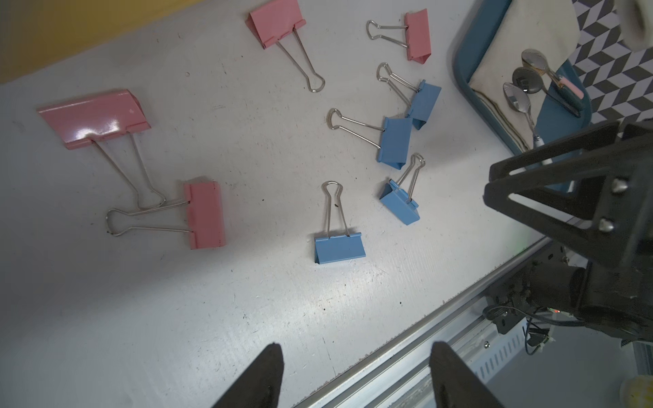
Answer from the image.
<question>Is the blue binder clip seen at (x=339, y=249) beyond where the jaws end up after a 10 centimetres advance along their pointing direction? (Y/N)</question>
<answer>Y.</answer>
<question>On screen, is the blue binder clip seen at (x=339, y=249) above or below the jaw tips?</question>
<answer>Above.</answer>
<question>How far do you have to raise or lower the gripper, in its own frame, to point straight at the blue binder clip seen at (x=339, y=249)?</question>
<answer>4.7 centimetres down.</answer>
